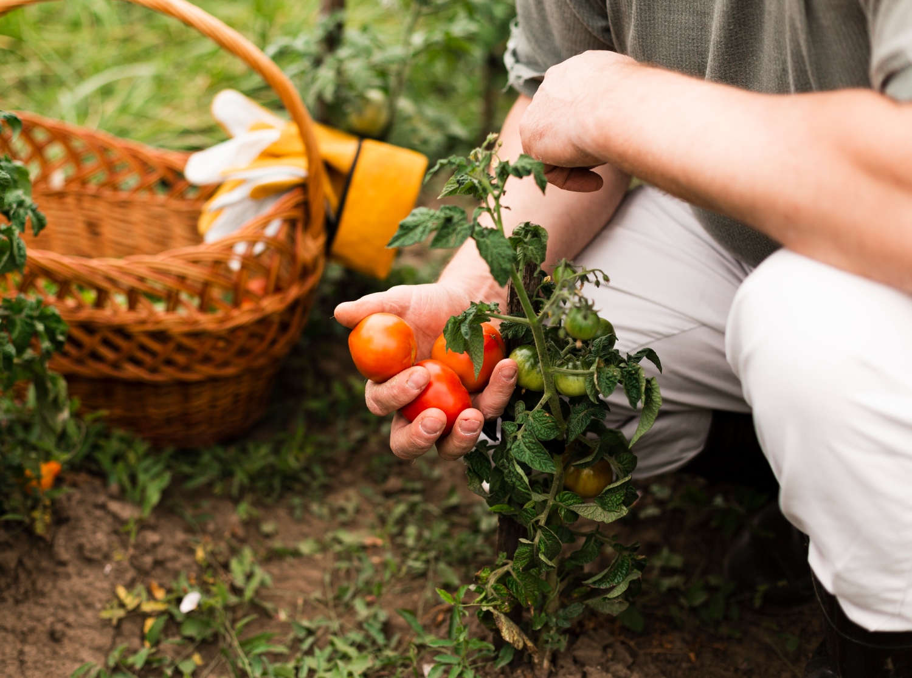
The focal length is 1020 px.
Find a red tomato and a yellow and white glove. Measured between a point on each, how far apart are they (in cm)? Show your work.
Red tomato: pixel (466, 361), depth ≈ 74.5 cm
Yellow and white glove: pixel (286, 167), depth ≈ 113.0 cm
Gap in the image plane ≈ 28.5 cm
Depth gap = 113.0 - 74.5 = 38.5 cm
Total distance = √(gap in the image plane² + depth gap²) = √(28.5² + 38.5²) = 47.9 cm
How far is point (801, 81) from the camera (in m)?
0.717
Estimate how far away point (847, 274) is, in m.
0.627
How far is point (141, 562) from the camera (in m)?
0.968
